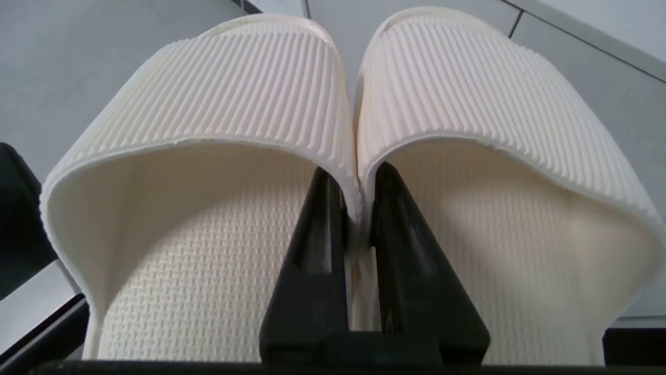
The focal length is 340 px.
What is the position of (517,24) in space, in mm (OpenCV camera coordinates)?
(155, -135, 282)

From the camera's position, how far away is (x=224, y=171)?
13.0 cm

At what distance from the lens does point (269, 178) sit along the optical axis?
0.446 ft

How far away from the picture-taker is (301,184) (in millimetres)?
133

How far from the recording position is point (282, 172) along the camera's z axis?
0.444 feet

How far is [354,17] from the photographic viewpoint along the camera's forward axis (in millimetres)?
434

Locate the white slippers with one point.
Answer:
[344, 125]

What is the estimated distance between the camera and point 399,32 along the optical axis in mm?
152

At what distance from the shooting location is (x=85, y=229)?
0.116 metres

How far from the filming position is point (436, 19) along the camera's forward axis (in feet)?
0.552
